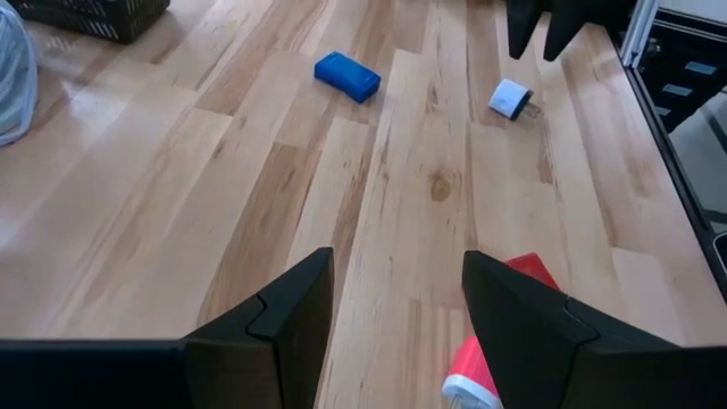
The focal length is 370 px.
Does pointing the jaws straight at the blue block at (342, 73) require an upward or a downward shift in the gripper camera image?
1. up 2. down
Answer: 1. up
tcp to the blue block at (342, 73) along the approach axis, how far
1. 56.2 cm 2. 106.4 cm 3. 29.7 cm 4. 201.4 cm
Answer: 3. 29.7 cm
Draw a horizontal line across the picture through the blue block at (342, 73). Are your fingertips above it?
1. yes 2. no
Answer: 2. no
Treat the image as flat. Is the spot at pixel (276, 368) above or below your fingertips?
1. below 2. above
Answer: 1. below
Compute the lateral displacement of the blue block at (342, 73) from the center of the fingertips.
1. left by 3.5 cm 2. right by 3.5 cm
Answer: 1. left by 3.5 cm
